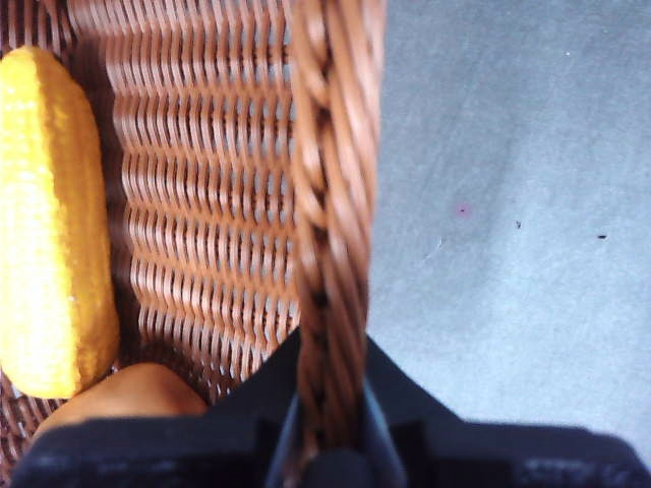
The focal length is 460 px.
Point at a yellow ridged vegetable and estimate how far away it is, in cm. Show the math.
Pixel: (57, 307)
Edges: (59, 64), (59, 397)
Apparent span = 397 - 64 = 333 px
Actual span ≈ 12.7 cm
Distance from the camera = focal length · actual span / apparent span = 460 · 12.7 / 333 = 17.5 cm
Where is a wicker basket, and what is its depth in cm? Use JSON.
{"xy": [240, 165], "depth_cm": 16.9}
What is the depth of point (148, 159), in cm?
18.4
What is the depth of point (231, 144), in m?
0.169
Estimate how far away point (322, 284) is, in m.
0.090
